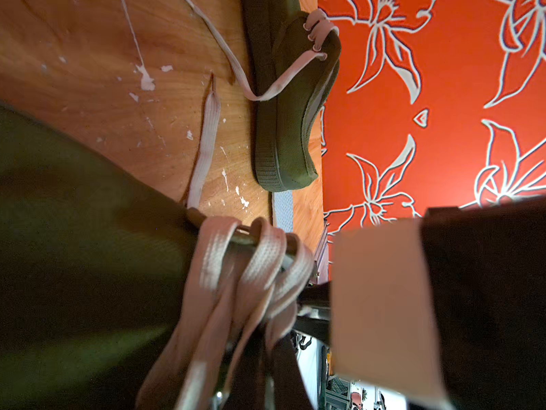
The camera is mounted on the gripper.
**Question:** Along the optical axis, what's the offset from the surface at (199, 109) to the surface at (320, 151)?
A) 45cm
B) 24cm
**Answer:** A)

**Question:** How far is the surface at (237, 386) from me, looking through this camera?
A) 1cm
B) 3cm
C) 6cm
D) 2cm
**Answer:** C)

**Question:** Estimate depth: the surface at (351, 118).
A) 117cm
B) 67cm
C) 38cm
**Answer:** B)

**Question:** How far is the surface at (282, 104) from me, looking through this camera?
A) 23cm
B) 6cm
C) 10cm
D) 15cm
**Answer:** A)

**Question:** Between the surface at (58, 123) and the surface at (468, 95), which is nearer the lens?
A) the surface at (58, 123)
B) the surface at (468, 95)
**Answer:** A)

